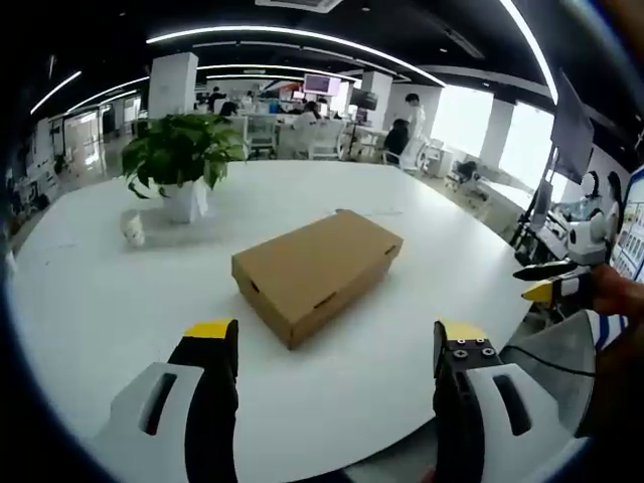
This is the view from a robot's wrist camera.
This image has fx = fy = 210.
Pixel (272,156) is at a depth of 3.137 metres.
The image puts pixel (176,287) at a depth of 0.329 metres.
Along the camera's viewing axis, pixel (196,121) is 0.347 metres out.
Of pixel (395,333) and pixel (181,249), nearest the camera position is pixel (395,333).
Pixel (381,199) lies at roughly 0.832 metres from the camera.
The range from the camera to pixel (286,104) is 5.063 metres.
